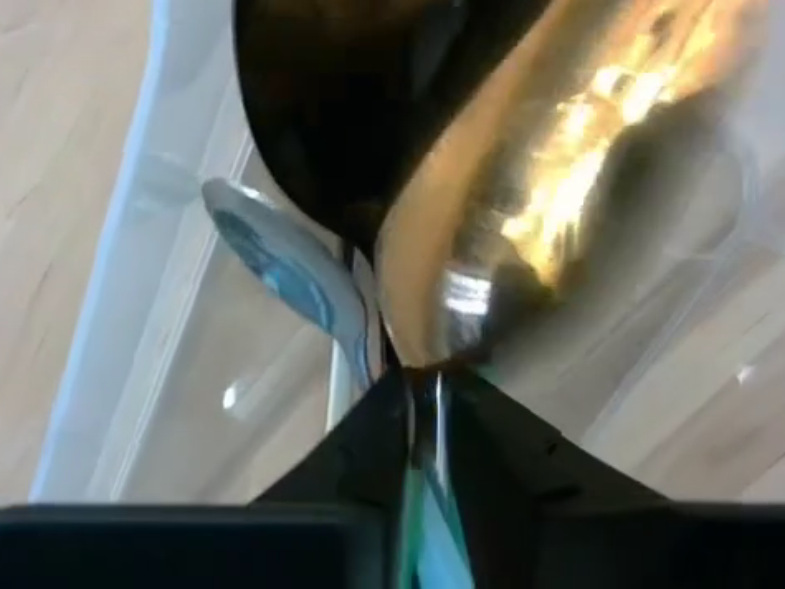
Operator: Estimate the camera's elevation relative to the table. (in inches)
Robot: The lens's height over the table is 4.7 inches.
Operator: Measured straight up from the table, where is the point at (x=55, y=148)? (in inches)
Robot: The point at (x=55, y=148) is 0.0 inches above the table.
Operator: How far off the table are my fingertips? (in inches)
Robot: To bring its tips level with the table, the hand must descend 1.1 inches.
